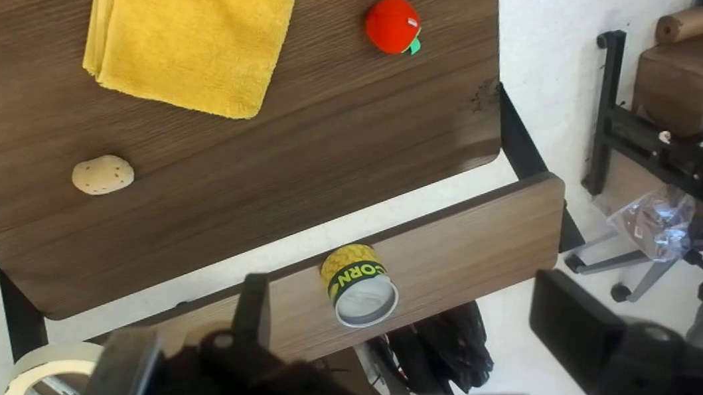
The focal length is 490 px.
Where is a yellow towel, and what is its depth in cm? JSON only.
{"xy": [183, 51], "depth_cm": 46.0}
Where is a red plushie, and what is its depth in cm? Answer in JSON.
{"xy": [392, 22], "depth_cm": 47.9}
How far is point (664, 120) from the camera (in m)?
1.326
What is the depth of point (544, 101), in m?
1.362
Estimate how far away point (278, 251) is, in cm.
146.5
